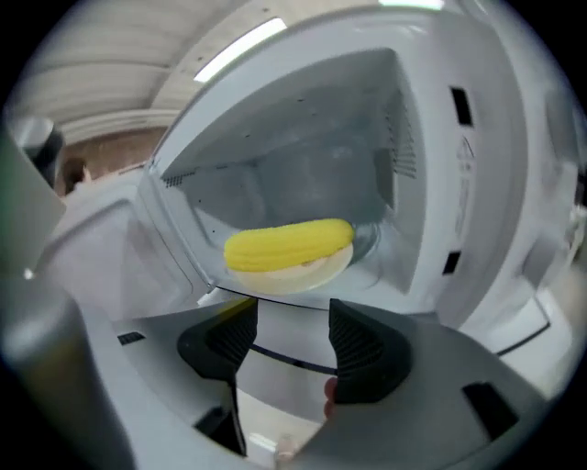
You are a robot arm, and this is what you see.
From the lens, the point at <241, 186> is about 0.308 meters away.
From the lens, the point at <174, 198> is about 0.169 meters away.
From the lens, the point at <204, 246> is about 0.215 meters away.
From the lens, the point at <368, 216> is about 0.240 meters away.
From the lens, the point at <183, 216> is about 0.182 meters away.
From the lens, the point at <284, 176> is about 0.324 meters away.
